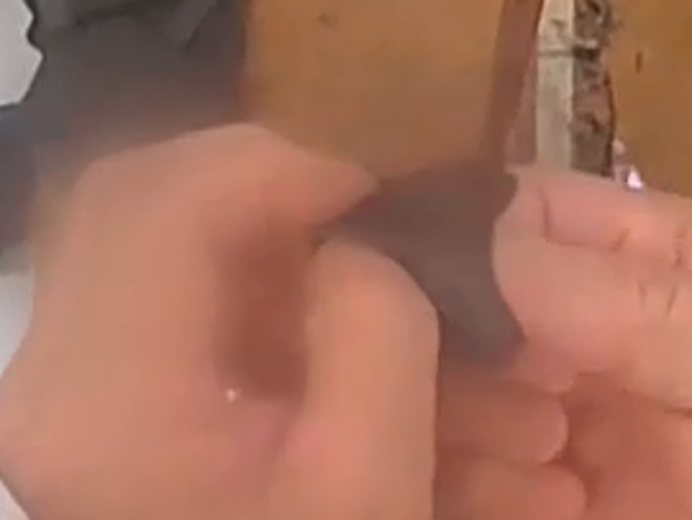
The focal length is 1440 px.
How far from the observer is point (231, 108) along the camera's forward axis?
38.7 centimetres

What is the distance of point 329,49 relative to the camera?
0.388 metres

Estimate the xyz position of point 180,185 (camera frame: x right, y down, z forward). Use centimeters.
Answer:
(-2.5, -1.1, 21.5)

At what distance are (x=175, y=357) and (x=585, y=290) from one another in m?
0.069

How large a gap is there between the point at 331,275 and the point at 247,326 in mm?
17

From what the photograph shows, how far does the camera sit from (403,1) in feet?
1.270

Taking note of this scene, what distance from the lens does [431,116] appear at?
386 millimetres

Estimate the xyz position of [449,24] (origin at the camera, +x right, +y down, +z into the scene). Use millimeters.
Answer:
(28, -63, 387)

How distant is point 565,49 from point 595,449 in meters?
0.144

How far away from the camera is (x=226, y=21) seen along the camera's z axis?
38.7 cm

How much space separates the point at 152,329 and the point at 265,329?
0.68 inches

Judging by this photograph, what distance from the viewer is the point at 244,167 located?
0.220 meters

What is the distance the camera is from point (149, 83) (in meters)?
0.383

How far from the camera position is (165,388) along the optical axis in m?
0.213

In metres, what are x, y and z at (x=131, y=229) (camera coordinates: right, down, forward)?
(-0.032, -0.005, 0.213)

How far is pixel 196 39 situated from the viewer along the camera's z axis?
386 millimetres
